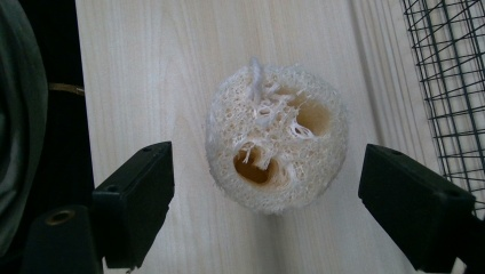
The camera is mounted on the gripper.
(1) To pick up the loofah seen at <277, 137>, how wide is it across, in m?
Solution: About 0.058 m.
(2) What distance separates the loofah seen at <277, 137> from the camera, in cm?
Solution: About 10.0 cm.
